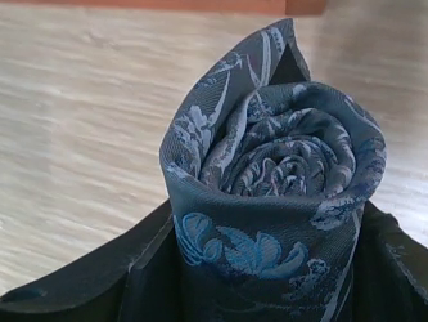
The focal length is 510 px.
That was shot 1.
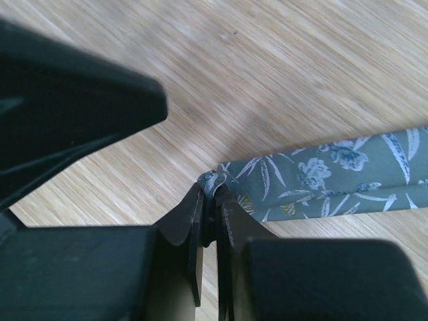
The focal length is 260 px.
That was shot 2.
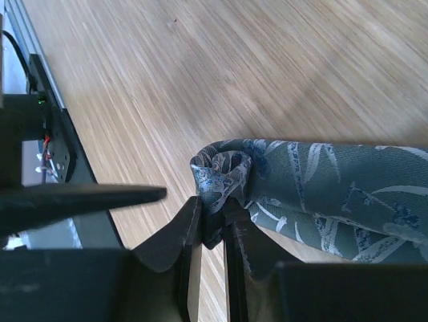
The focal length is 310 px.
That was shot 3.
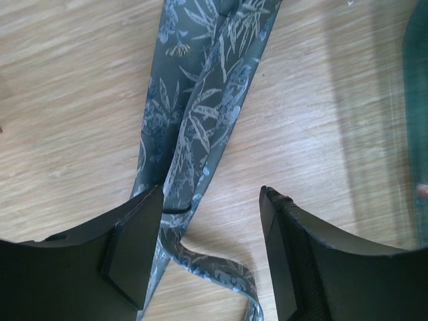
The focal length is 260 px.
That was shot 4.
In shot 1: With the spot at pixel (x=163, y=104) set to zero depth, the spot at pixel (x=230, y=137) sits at -152 millimeters.
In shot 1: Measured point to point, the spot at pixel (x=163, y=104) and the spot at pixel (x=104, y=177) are 65 millimeters apart.
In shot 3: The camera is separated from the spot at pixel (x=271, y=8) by 145 millimeters.
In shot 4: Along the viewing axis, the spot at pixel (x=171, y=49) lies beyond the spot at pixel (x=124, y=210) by 74 millimeters.
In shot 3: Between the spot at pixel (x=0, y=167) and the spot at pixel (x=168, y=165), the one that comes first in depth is the spot at pixel (x=0, y=167).
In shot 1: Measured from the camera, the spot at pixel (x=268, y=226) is 98 millimeters away.
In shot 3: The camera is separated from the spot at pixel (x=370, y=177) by 107 millimeters.
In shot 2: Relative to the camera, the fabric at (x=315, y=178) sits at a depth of 147 millimeters.
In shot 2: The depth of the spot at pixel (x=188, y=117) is 176 millimeters.
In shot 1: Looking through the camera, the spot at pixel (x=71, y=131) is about 316 millimeters away.
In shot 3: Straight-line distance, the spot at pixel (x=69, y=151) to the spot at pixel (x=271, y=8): 313 millimeters.
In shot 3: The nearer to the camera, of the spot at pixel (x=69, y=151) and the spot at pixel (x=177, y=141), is the spot at pixel (x=177, y=141).
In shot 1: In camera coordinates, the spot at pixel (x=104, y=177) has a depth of 313 millimeters.
